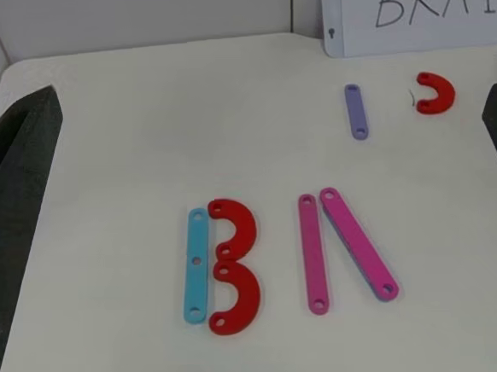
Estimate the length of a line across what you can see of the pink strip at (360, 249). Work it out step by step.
Real span ≈ 12.4 cm
Opposite edges: (323, 189), (392, 299)
Span in the image = √((392 − 323)² + (299 − 189)²) = 130 px
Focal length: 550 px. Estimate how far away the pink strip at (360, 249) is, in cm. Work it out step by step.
Distance = focal length × real span / span in the image = 550 × 12.4 / 130 = 52.5 cm
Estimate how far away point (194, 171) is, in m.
0.60
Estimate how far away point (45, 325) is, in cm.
49.2
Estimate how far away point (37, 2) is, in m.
0.69
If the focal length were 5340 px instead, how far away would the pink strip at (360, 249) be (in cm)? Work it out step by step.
Distance = focal length × real span / span in the image = 5340 × 12.4 / 130 = 509.4 cm
